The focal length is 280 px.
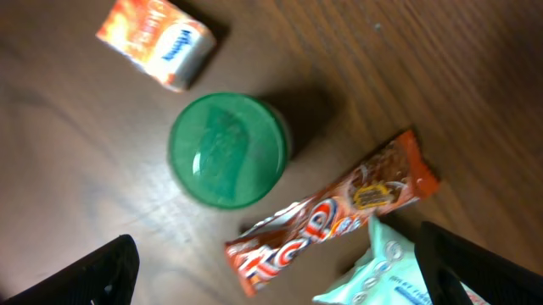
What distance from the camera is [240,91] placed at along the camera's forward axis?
0.746 feet

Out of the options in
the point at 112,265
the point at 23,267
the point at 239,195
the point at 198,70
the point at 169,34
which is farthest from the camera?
the point at 23,267

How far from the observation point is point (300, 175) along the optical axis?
228mm

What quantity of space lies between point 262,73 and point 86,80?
163 mm

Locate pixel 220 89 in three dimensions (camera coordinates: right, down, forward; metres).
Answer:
(-0.041, -0.052, 0.230)

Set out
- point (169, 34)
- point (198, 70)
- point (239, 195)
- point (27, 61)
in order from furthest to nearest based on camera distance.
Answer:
point (27, 61), point (198, 70), point (169, 34), point (239, 195)

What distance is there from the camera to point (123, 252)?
0.086m

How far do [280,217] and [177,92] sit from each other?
13.8 centimetres

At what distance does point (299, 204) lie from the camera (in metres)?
0.229

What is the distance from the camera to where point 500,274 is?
0.061 m

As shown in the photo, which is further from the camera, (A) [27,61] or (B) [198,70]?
(A) [27,61]

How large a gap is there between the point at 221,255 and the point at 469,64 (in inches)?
9.89

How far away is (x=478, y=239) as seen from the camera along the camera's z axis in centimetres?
21.4

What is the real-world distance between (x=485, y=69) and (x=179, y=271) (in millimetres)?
303

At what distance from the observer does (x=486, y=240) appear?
0.213m

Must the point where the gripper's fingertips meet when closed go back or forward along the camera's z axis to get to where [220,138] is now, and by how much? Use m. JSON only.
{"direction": "forward", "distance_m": 0.049}

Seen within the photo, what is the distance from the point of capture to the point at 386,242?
0.192m

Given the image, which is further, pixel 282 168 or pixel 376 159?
pixel 376 159

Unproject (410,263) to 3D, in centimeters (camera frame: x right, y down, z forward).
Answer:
(10.1, 8.0, 19.6)

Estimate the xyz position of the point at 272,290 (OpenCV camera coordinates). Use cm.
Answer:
(0.3, 12.4, 24.4)

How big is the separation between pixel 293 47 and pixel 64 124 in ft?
0.727

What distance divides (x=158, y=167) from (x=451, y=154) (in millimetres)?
243

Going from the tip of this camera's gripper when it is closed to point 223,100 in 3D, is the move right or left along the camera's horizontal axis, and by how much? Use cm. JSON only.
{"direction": "left", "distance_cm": 2.4}

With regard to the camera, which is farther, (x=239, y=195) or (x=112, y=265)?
(x=239, y=195)

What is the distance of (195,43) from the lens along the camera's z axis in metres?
0.202

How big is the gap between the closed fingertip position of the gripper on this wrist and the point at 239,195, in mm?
57

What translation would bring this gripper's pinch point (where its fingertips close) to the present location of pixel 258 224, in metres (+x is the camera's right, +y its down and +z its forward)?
(-0.009, 0.029, 0.143)
